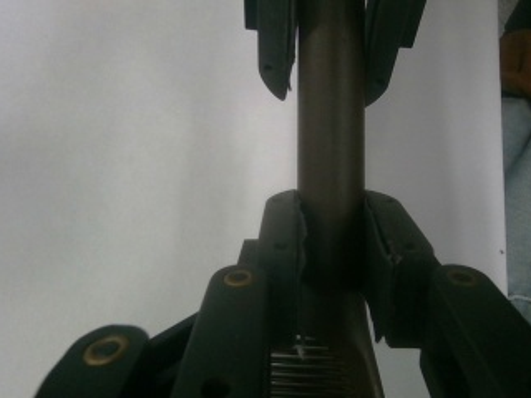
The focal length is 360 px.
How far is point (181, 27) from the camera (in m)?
0.20
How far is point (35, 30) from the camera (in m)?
0.19
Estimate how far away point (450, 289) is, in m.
0.07
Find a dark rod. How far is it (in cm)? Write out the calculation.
Position in the image: (331, 20)
Opposite edges: (299, 144), (362, 144)
Span in the image = 362 − 299 = 63 px
True span ≈ 1.5 cm
Depth = focal length × true span ÷ span in the image = 360 × 1.5 ÷ 63 = 8.6 cm
